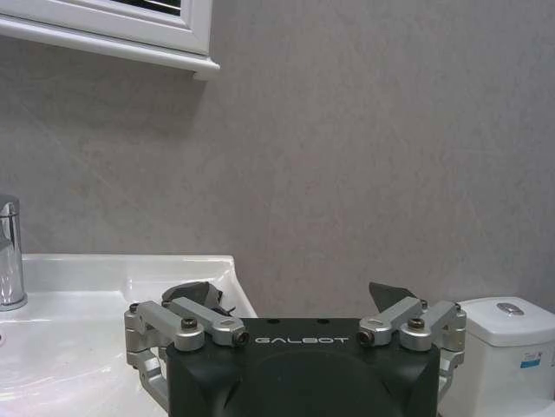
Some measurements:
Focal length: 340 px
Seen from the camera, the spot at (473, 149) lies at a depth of ninety-four centimetres.
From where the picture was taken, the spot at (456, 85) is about eighty-seven centimetres away.
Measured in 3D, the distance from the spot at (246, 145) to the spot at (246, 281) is thirty-two centimetres.
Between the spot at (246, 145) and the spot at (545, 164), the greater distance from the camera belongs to the spot at (545, 164).
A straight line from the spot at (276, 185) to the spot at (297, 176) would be five centimetres long.
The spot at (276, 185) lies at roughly seventy-seven centimetres from the camera.
